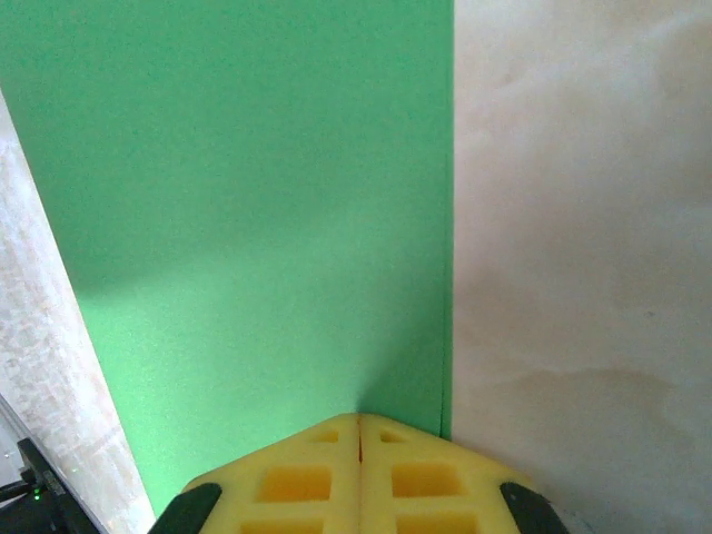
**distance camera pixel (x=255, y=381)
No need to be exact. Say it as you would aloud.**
One hundred eleven millimetres.

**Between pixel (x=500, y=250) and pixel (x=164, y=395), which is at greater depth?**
Pixel (x=164, y=395).

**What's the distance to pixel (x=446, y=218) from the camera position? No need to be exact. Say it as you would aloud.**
Sixty-six millimetres.

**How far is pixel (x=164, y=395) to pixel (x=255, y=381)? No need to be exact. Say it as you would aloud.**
Sixty-three millimetres.

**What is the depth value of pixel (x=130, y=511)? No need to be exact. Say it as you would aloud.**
Two hundred fifty-seven millimetres.

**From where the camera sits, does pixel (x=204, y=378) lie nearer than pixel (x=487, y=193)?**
Nope.

